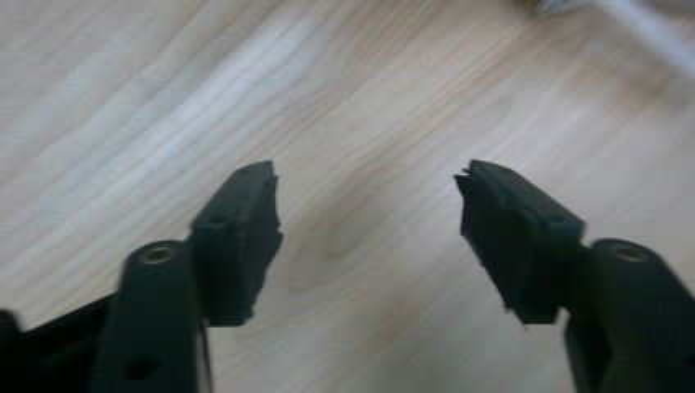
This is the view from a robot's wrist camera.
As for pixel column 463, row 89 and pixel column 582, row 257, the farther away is pixel column 463, row 89.
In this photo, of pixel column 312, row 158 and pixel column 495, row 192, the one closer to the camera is pixel column 495, row 192.
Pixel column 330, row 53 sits 155 mm from the camera.
